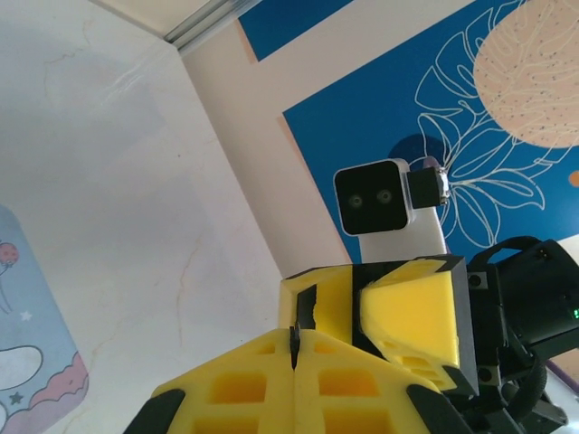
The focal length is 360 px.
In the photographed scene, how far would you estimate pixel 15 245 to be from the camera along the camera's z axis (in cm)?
20.5

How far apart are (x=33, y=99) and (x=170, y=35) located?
1.448ft

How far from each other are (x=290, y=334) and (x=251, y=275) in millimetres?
509

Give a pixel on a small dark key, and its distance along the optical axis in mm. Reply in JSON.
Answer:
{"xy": [296, 333], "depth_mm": 87}

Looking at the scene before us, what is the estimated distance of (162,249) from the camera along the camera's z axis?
42.7 centimetres

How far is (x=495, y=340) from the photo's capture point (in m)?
0.168

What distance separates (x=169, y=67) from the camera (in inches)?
25.34

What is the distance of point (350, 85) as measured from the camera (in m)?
0.661

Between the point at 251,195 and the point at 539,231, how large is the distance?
52.6 centimetres

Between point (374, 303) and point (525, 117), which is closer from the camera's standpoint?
point (374, 303)

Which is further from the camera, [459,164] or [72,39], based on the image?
[459,164]

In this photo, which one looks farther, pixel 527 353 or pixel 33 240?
pixel 33 240

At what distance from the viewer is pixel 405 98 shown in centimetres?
63.4

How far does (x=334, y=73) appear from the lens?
0.667 metres

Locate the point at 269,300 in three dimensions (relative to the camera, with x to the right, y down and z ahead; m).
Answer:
(-0.035, 0.143, 0.607)

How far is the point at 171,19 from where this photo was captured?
2.223 feet

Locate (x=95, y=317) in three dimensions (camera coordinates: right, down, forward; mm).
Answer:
(-173, 90, 314)

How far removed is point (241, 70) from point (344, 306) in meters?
0.657
